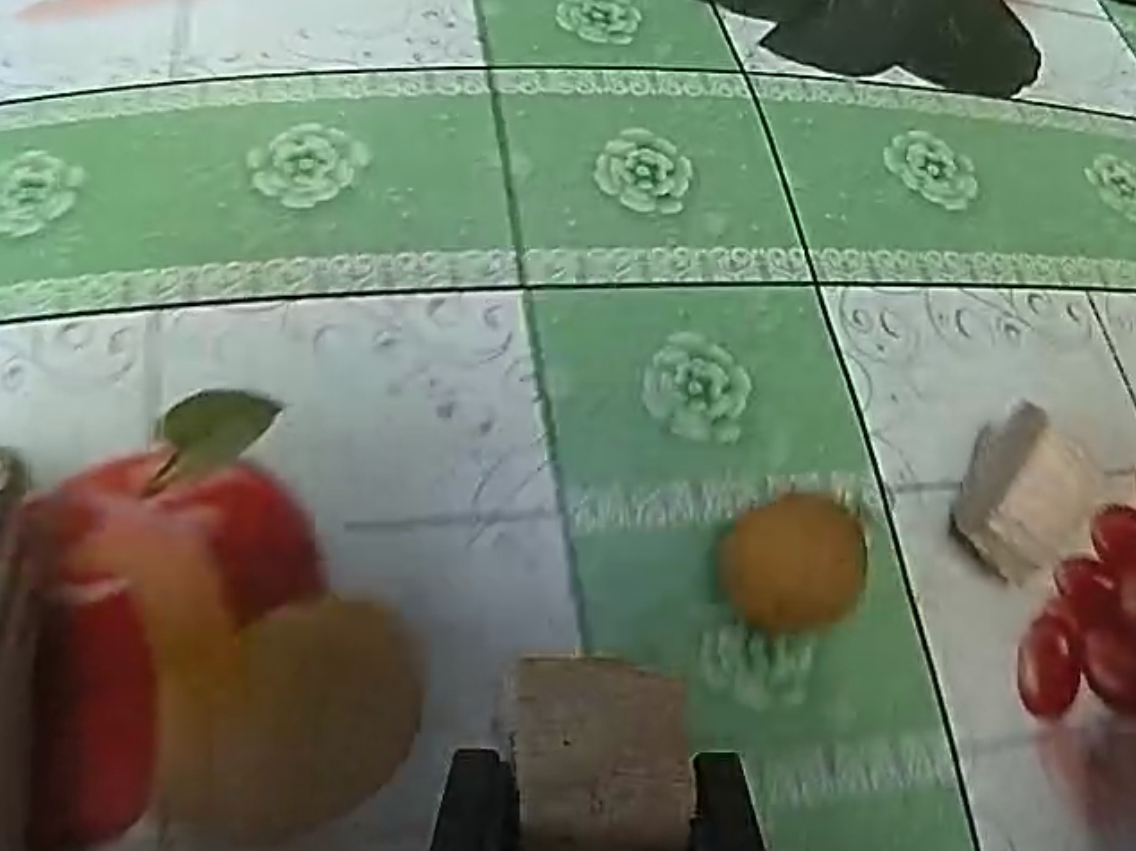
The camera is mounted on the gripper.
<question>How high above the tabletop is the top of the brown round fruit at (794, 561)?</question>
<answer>2.0 cm</answer>
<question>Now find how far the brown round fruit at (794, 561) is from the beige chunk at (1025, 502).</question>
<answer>4.3 cm</answer>
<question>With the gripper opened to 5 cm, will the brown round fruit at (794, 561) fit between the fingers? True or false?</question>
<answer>true</answer>
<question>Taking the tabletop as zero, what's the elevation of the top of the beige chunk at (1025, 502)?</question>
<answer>2.6 cm</answer>
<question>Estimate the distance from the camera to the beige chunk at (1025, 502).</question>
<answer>17.4 cm</answer>
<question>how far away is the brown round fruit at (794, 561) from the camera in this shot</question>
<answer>16.7 cm</answer>
